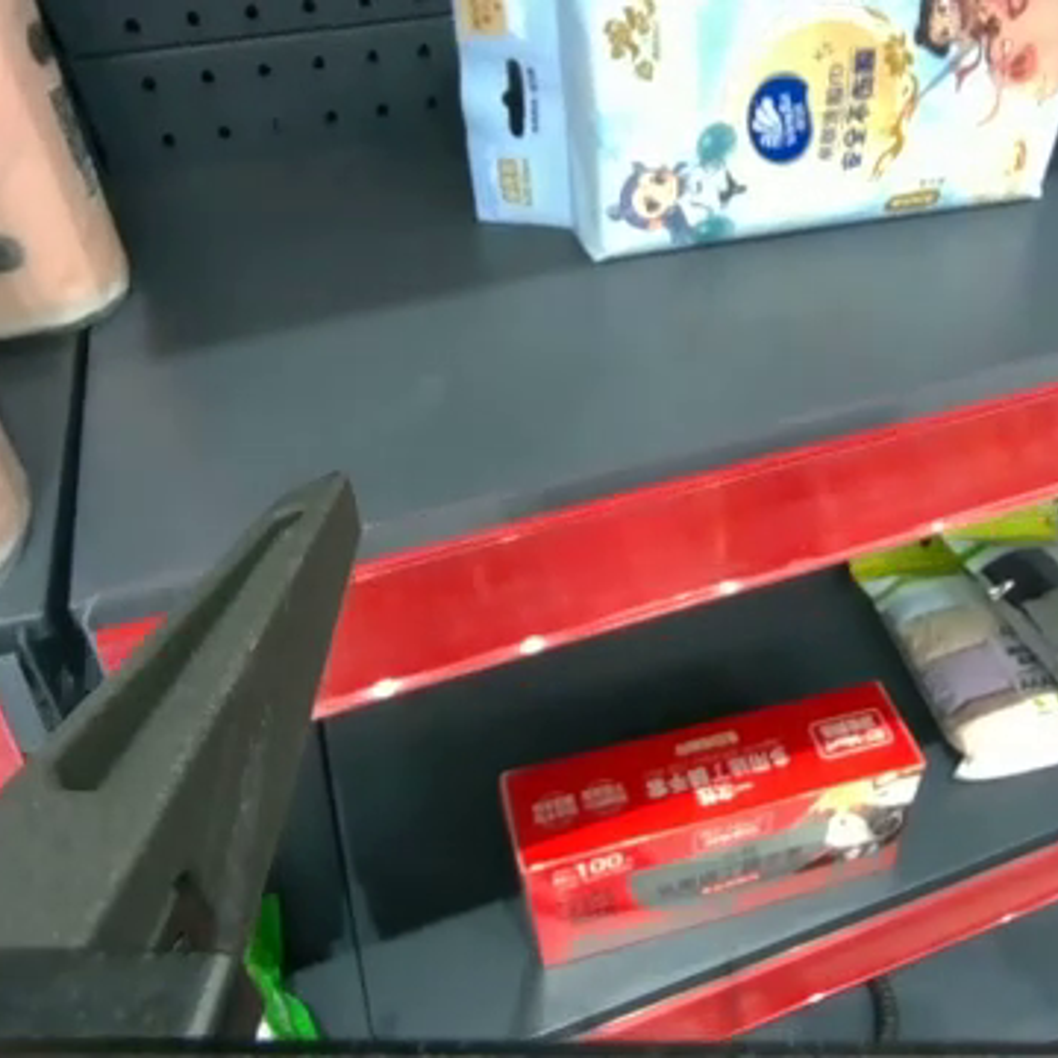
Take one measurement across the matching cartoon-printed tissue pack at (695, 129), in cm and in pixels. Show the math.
Real size ≈ 24.1 cm
Edges: (468, 129), (1056, 129)
Size in pixels = 1056 − 468 = 588 px
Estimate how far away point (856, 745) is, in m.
0.566
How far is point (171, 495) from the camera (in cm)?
28.8
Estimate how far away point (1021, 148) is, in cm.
40.2
